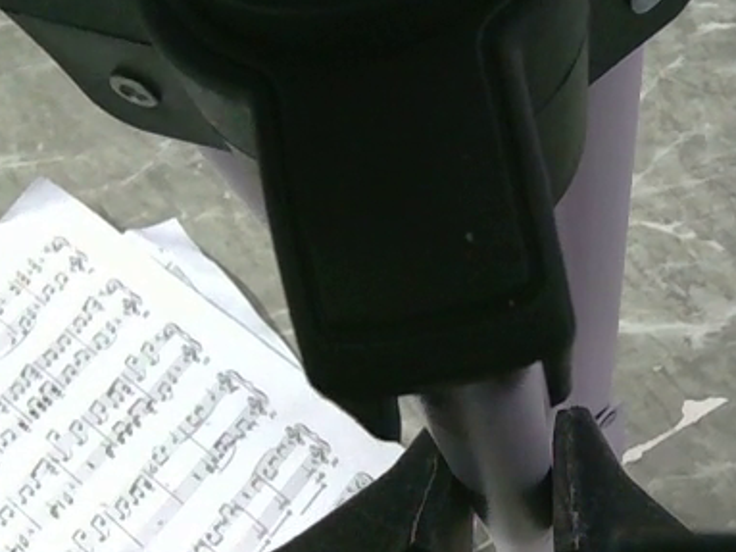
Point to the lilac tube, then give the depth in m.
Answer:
(506,439), 0.105 m

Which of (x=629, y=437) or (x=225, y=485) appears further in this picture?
(x=225, y=485)

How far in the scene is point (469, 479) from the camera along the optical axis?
11.5 centimetres

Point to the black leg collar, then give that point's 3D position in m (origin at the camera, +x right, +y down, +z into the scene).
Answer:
(398, 150), at (0.003, -0.011, 0.074)

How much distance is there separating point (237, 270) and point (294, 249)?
14.92 inches

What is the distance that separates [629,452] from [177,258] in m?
0.249

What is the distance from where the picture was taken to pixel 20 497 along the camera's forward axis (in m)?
0.420

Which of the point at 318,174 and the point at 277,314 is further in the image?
the point at 277,314

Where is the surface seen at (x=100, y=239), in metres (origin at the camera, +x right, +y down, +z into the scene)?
(-0.133, -0.018, 0.471)

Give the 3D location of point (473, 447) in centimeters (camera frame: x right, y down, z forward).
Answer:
(1.4, 2.2, 10.6)

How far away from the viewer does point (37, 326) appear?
1.509 ft

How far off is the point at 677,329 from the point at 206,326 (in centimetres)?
22.9

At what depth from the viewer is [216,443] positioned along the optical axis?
0.406 meters

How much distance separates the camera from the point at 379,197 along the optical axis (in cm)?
7.5

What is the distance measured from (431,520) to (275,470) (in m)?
0.310

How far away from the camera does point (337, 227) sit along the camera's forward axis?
0.245ft

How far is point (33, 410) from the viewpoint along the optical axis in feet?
1.440

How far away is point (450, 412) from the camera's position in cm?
9.8

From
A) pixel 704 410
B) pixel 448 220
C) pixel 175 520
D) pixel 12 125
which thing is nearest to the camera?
pixel 448 220
